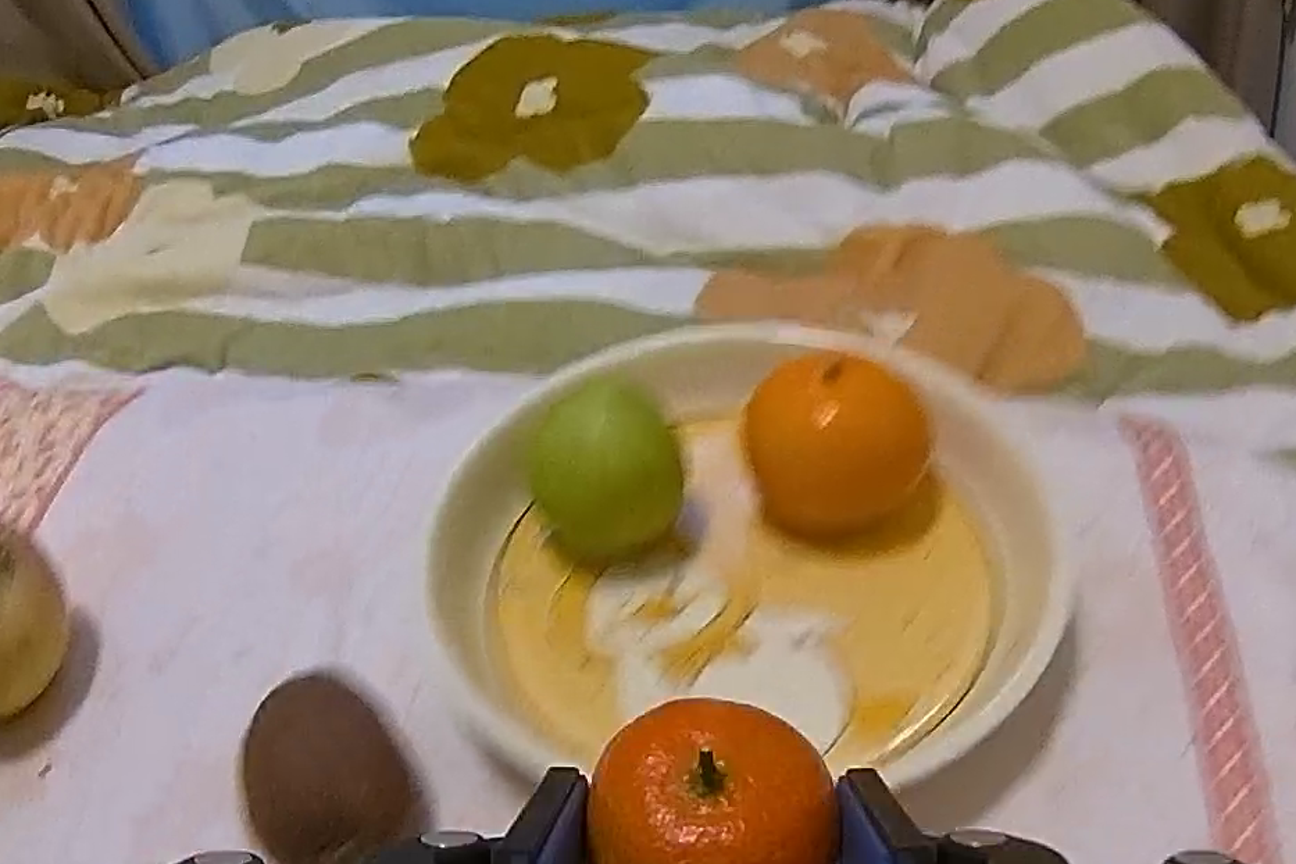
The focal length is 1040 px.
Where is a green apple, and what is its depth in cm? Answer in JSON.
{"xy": [606, 472], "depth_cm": 31.3}
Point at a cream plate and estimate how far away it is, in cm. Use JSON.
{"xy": [1023, 584], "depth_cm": 30.7}
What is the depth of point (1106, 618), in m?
0.317
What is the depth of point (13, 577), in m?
0.296
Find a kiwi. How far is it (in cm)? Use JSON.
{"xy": [328, 771], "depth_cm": 25.8}
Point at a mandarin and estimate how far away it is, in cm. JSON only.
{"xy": [714, 850], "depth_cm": 12.1}
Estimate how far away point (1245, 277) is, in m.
0.747
